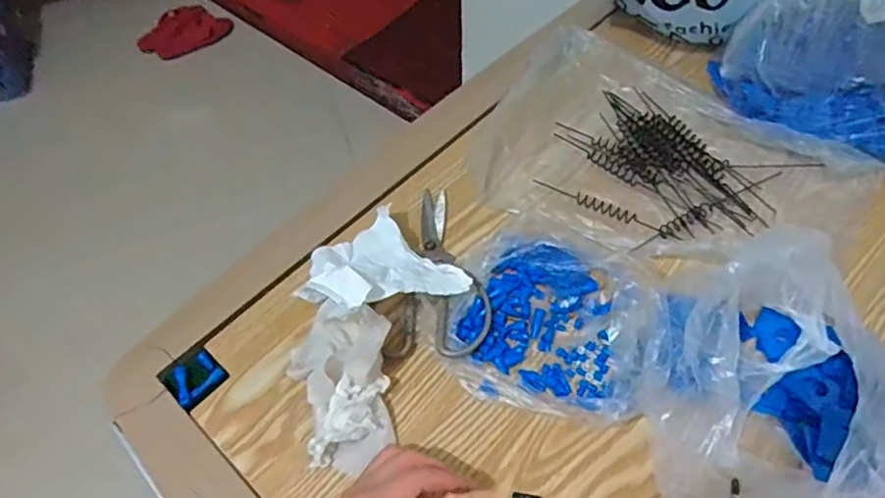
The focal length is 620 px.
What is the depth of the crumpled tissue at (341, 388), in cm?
46.7
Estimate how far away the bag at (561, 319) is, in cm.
50.8
